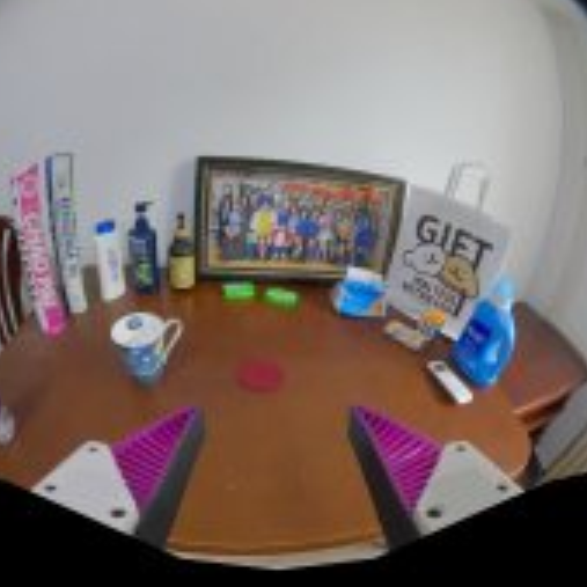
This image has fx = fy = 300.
Would you say the small magenta disc at (258, 373) lies more than 100 centimetres from where the camera is?
No.

how far past the round wooden table at (272, 428) is the point at (470, 133), depth-wise
I need it in cm. A rough figure will do. Leave out the unit.
37

depth from camera for the tall pink-and-white box at (43, 241)
I need it in cm. A rough figure will do. Leave out the unit.
46

Could you check which is nearer to the camera, the point at (453, 397) or the point at (64, 151)?
point at (453, 397)

Verify: the point at (519, 422) has smaller depth from the camera than the point at (376, 206).
Yes.

I want to know how far the point at (435, 349) is from the camera. I need it in cm. A rough figure will do. Leave out the unit.
70

depth from camera for the point at (408, 154)
I need it in cm. A rough figure will do. Leave out the unit.
84

